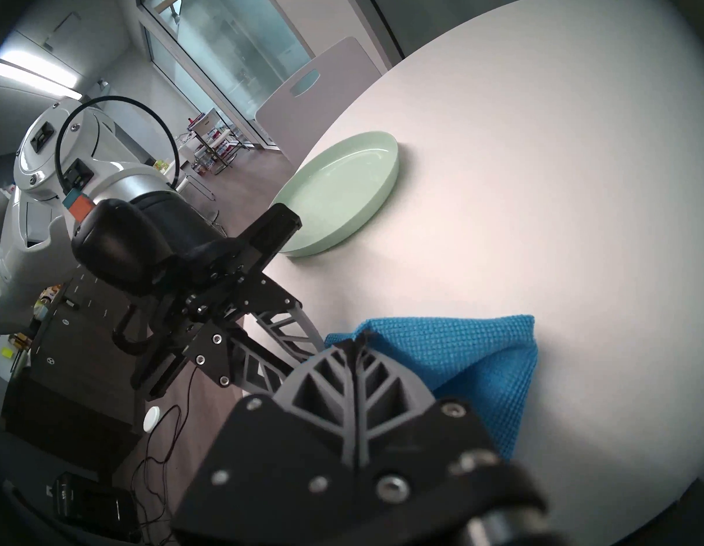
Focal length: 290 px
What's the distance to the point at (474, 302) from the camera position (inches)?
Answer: 6.4 in
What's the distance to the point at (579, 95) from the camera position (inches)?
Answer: 8.1 in
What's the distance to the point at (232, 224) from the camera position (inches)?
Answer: 110.4 in
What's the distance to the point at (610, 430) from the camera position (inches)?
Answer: 3.7 in
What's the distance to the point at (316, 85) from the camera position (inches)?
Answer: 34.7 in
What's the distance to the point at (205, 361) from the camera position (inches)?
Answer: 6.2 in
